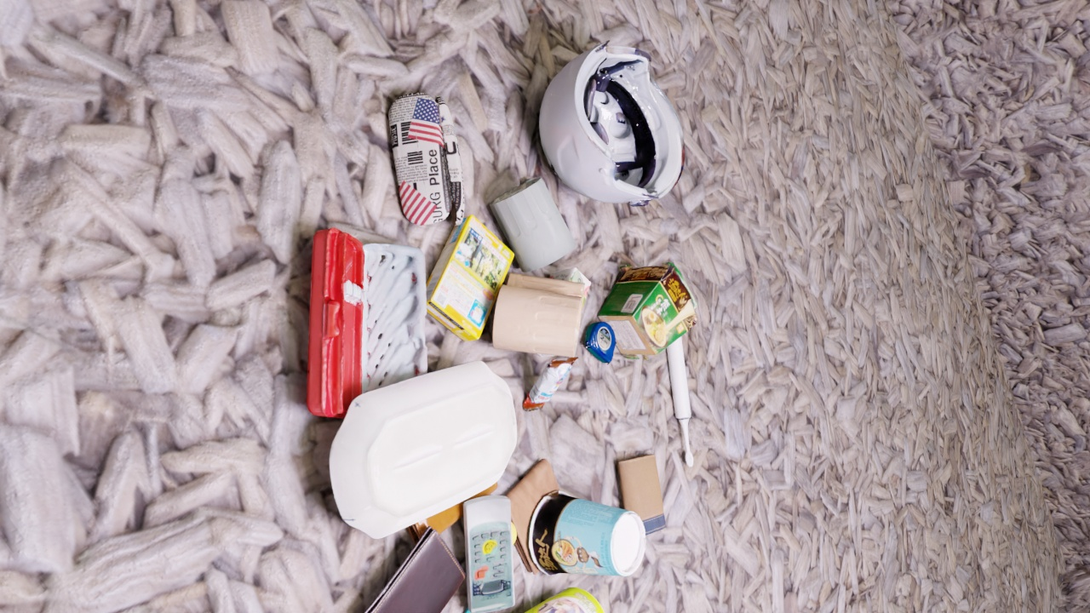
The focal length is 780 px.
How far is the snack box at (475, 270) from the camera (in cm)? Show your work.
Endpoints: (488, 228), (445, 327)
Actual size ~ 13.7 cm
Size in the image = sqrt((488 - 445)**2 + (327 - 228)**2) = 108 px
Depth = focal length * actual size / size in the image = 780 * 13.7 / 108 = 98.9 cm
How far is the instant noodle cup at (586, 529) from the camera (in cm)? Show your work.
Endpoints: (527, 534), (646, 534)
Actual size ~ 15.2 cm
Size in the image = 646 - 527 = 119 px
Depth = focal length * actual size / size in the image = 780 * 15.2 / 119 = 99.6 cm
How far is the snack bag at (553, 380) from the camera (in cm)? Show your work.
Endpoints: (566, 357), (527, 410)
Actual size ~ 8.6 cm
Size in the image = sqrt((566 - 527)**2 + (410 - 357)**2) = 66 px
Depth = focal length * actual size / size in the image = 780 * 8.6 / 66 = 101.6 cm
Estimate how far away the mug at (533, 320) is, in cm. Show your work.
Endpoints: (493, 308), (581, 322)
Actual size ~ 11.5 cm
Size in the image = sqrt((581 - 493)**2 + (322 - 308)**2) = 89 px
Depth = focal length * actual size / size in the image = 780 * 11.5 / 89 = 100.8 cm
